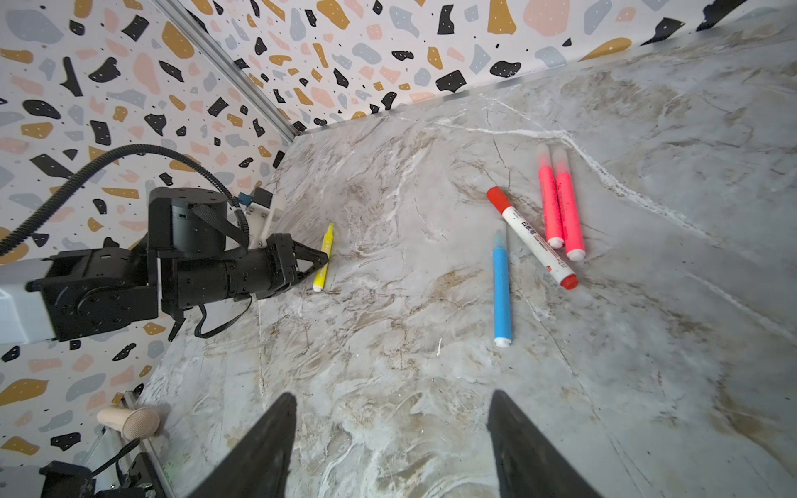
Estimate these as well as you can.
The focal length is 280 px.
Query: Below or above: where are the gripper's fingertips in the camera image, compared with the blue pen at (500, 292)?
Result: below
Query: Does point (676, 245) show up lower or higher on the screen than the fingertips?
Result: higher
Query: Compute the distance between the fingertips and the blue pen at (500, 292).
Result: 22.0 cm
